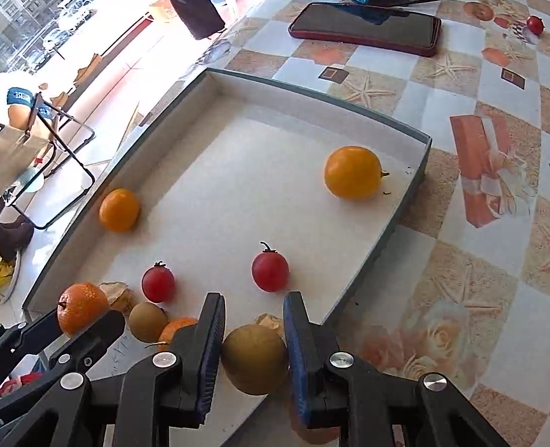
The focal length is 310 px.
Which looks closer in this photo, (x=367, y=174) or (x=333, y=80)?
(x=367, y=174)

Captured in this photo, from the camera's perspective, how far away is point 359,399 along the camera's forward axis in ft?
0.206

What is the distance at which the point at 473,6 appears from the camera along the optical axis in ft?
0.811

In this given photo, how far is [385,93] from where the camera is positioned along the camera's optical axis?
22.7cm

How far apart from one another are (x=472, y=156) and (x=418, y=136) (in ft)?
0.184

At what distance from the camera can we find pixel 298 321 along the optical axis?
99mm

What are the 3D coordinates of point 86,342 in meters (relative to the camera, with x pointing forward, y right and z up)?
(0.129, -0.097, -0.062)

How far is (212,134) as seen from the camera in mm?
258

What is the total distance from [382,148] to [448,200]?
57 mm

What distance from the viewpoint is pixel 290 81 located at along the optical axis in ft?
0.869

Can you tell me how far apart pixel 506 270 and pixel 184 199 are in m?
0.235

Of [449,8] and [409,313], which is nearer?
[409,313]

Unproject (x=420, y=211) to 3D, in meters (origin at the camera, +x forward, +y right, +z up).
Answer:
(0.180, 0.092, 0.008)

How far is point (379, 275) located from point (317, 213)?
0.057m

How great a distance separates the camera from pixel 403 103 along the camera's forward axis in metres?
0.218

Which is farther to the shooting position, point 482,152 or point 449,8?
point 449,8

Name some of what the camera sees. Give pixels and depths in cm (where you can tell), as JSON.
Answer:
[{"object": "small brown-yellow round fruit", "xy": [254, 358], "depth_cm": 10.1}, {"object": "loose red tomato", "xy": [534, 25]}, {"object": "checkered table", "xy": [500, 231], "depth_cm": 15.7}, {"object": "phone", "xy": [364, 28], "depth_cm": 26.0}]

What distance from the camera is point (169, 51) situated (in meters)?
1.483
